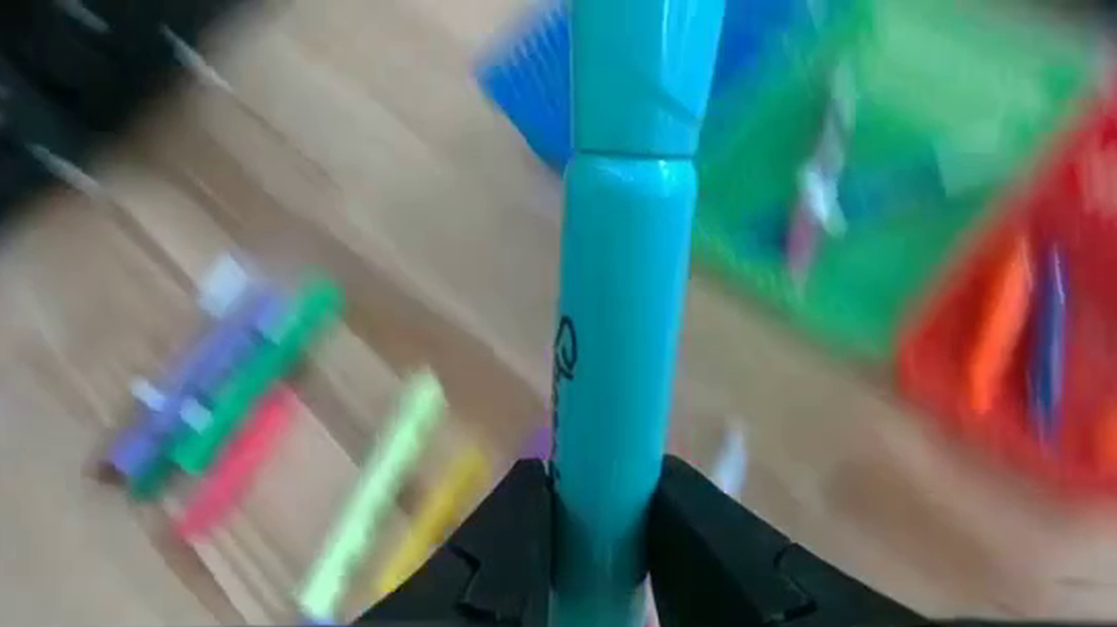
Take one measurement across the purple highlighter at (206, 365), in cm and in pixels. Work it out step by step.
Physical size: about 12.4 cm
Opposite edges: (113, 469), (274, 290)
Apparent size = sqrt((274 - 113)^2 + (469 - 290)^2) = 241 px
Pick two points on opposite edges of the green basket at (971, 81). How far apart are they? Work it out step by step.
Physical size: about 11.8 cm
Opposite edges: (778, 63), (976, 214)
Apparent size = sqrt((976 - 778)^2 + (214 - 63)^2) = 249 px
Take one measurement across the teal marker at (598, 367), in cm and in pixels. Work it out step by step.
Physical size: about 1.5 cm
Opposite edges: (554, 365), (674, 371)
Apparent size = sqrt((674 - 554)^2 + (371 - 365)^2) = 120 px
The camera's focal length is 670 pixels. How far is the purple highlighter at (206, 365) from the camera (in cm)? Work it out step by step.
Distance = focal length * physical size / apparent size = 670 * 12.4 / 241 = 34.5 cm
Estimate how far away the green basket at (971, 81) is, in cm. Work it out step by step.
Distance = focal length * physical size / apparent size = 670 * 11.8 / 249 = 31.8 cm
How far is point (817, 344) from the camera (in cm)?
30.9
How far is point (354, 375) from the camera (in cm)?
35.0
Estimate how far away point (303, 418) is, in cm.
34.8
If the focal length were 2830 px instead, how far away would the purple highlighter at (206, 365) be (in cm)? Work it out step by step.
Distance = focal length * physical size / apparent size = 2830 * 12.4 / 241 = 145.6 cm
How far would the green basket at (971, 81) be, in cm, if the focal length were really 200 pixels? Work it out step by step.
Distance = focal length * physical size / apparent size = 200 * 11.8 / 249 = 9.5 cm
